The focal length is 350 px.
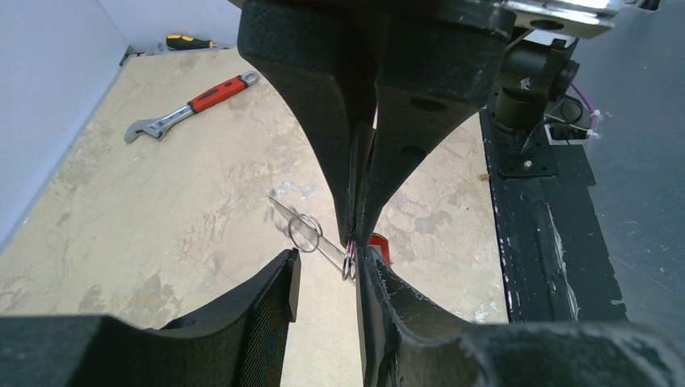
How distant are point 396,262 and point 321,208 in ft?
0.42

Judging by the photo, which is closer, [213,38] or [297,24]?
[297,24]

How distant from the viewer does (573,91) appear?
51.4 centimetres

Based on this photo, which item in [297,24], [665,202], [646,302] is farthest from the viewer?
[665,202]

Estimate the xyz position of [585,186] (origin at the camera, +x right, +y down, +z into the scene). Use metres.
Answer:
(0.296, -0.012, 0.428)

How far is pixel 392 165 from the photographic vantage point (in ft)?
0.36

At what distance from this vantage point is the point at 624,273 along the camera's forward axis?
36.9cm

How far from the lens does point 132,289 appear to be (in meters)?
0.45

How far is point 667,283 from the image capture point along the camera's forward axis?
0.36 meters

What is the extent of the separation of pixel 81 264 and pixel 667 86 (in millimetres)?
871

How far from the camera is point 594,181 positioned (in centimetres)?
43.0

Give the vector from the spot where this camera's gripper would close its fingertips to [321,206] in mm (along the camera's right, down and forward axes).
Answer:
(-29, -10, 329)

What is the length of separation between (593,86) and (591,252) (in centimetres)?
27.7

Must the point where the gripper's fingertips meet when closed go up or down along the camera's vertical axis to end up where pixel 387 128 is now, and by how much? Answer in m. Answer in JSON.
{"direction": "up", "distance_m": 0.042}

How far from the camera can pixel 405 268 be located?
41.4cm

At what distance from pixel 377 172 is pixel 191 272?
0.41 meters

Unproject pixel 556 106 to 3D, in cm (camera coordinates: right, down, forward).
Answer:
(29.3, -12.6, 48.1)

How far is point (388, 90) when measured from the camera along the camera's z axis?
0.223 ft

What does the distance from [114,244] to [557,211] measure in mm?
597

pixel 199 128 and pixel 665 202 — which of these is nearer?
pixel 665 202

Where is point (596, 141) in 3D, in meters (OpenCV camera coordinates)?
(0.334, -0.074, 0.461)

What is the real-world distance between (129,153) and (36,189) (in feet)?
0.57

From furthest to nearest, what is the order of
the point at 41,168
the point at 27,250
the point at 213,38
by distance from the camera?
the point at 213,38 → the point at 41,168 → the point at 27,250

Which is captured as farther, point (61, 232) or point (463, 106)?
point (61, 232)

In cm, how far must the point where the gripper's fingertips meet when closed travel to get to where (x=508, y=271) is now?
31.7

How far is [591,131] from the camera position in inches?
18.51

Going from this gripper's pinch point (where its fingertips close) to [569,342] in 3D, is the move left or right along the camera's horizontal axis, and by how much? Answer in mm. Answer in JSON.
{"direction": "right", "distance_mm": 29}
